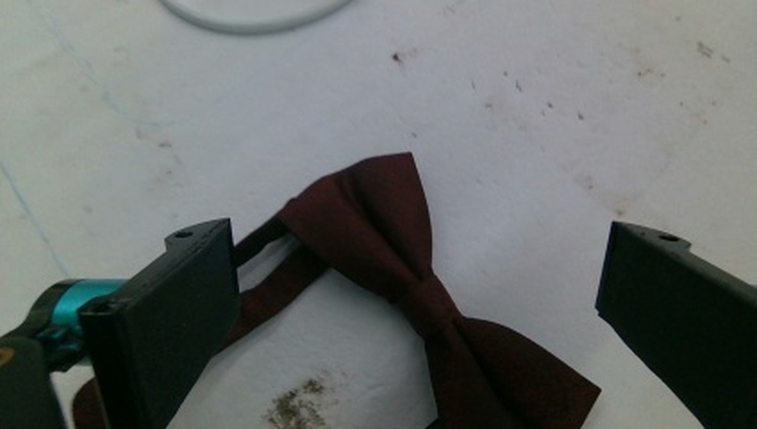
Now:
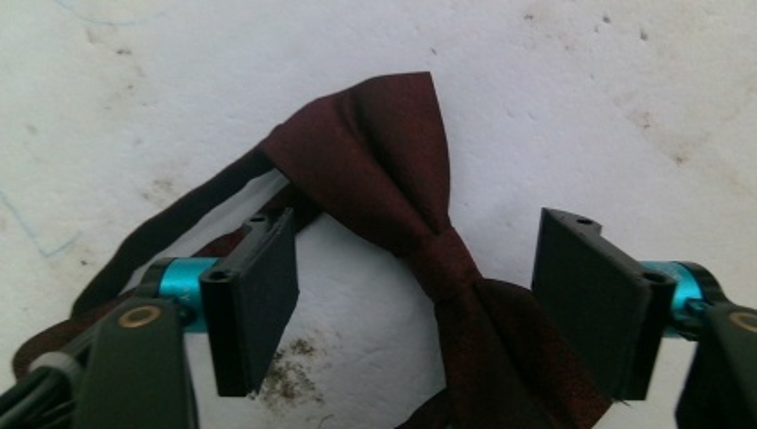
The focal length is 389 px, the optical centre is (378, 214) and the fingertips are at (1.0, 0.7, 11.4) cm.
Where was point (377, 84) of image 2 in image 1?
[370, 163]
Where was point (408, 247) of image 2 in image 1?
[399, 293]
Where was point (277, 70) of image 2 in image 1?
[289, 155]
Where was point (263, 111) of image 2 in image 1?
[278, 188]
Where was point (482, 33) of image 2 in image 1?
[453, 119]
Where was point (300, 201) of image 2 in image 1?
[311, 259]
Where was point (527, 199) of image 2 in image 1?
[498, 250]
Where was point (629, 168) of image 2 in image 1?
[580, 222]
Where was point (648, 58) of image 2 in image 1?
[586, 133]
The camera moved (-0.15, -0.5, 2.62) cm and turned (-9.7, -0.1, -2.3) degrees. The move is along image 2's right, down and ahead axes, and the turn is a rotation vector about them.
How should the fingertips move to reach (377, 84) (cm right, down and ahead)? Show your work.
Match in image 1: (370, 163)
Lens distortion: small, but the parallax is too slight for a reliable depth
Depth by eye ≈ 12.0 cm
Right of the camera = (x − centre x) × depth ÷ focal length = (377 − 378) × 12.0 ÷ 389 = 0.0 cm
Down from the camera = (y − centre y) × depth ÷ focal length = (84 − 214) × 12.0 ÷ 389 = -4.0 cm
From the fingertips = (right, down, depth) − fingertips = (0.0, -4.0, 12.0) − (1.0, 0.7, 11.4) = (-1.0, -4.7, 0.6) cm
Would closing now pinch that exact spot? no
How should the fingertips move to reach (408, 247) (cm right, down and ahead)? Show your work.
Match in image 1: (399, 293)
Lens distortion: small
Without the rotation = (399, 293) rotated by (9.7, 0.1, 2.3) degrees = (397, 227)
Disparity in y = 227 − 247 = -20 px
Pixels from centre = 227 − 214 = 13 px
Depth = (focal length × move down − pixels from centre × move ahead) ÷ disparity = (389 × (-0.5) − 13 × 2.62) ÷ (-20) = (-194.5 − 34.06) ÷ (-20) = -228.56 ÷ (-20) = 11.4 cm
Right of the camera = (x − centre x) × depth ÷ focal length = (408 − 378) × 11.4 ÷ 389 = 0.9 cm
Down from the camera = (y − centre y) × depth ÷ focal length = (247 − 214) × 11.4 ÷ 389 = 1.0 cm
From the fingertips = (right, down, depth) − fingertips = (0.9, 1.0, 11.4) − (1.0, 0.7, 11.4) = (-0.1, 0.3, 0.0) cm
Would closing now pinch that exact spot? yes
